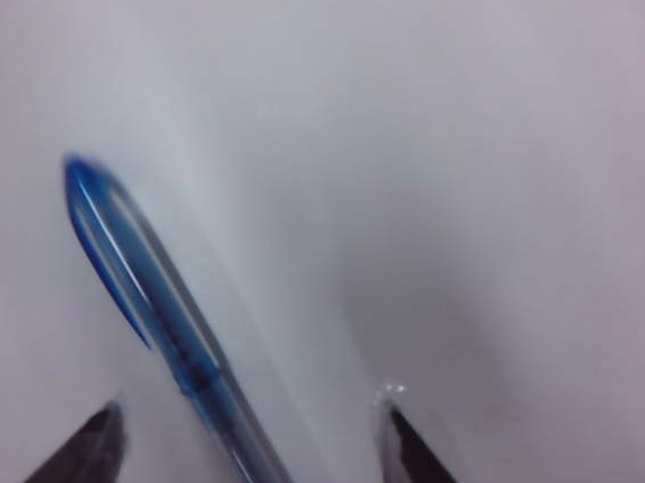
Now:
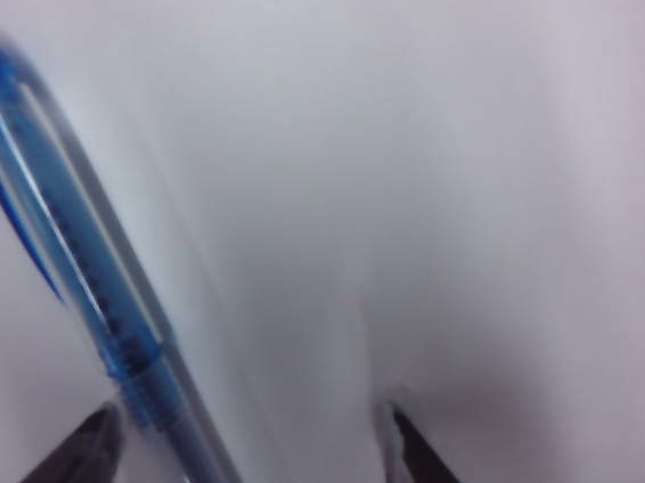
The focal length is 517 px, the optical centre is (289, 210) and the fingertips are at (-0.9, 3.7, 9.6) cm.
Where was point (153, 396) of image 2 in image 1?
[215, 407]
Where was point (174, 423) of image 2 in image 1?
[233, 428]
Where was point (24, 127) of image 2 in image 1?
[114, 220]
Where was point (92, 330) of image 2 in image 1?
[168, 360]
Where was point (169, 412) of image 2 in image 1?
[228, 420]
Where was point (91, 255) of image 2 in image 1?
[164, 304]
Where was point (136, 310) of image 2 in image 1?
[199, 343]
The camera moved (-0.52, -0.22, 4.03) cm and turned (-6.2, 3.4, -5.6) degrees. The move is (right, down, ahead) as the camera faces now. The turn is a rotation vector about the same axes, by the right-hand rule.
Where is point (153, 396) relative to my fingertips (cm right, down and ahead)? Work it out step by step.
Match in image 1: (215, 407)
Lens distortion: small
With the camera's turn undone = (215, 407) rotated by (6.2, -3.4, 5.6) degrees = (171, 338)
Parallax in y = 338 − 396 = -58 px
Pixels from centre = 338 − 210 = 128 px
Depth = (focal length × move down − pixels from centre × move ahead) ÷ parallax = (517 × (-0.22) − 128 × 4.03) ÷ (-58) = (-113.74 − 515.84) ÷ (-58) = -629.58 ÷ (-58) = 10.9 cm
Right of the camera = (x − centre x) × depth ÷ focal length = (153 − 289) × 10.9 ÷ 517 = -2.9 cm
Down from the camera = (y − centre y) × depth ÷ focal length = (396 − 210) × 10.9 ÷ 517 = 3.9 cm
Offset = (right, down, depth) − fingertips = (-2.9, 3.9, 10.9) − (-0.9, 3.7, 9.6) = (-2.0, 0.2, 1.3) cm
If I closed now, would that point be between the fingertips? maybe
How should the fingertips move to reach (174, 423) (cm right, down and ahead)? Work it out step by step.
Match in image 1: (233, 428)
Lens distortion: small
With the camera's turn undone = (233, 428) rotated by (6.2, -3.4, 5.6) degrees = (187, 359)
Parallax in y = 359 − 423 = -64 px
Pixels from centre = 359 − 210 = 149 px
Depth = (focal length × move down − pixels from centre × move ahead) ÷ parallax = (517 × (-0.22) − 149 × 4.03) ÷ (-64) = (-113.74 − 600.47) ÷ (-64) = -714.21 ÷ (-64) = 11.2 cm
Right of the camera = (x − centre x) × depth ÷ focal length = (174 − 289) × 11.2 ÷ 517 = -2.5 cm
Down from the camera = (y − centre y) × depth ÷ focal length = (423 − 210) × 11.2 ÷ 517 = 4.6 cm
Offset = (right, down, depth) − fingertips = (-2.5, 4.6, 11.2) − (-0.9, 3.7, 9.6) = (-1.6, 0.9, 1.6) cm
If I closed now, would that point be between the fingertips? maybe
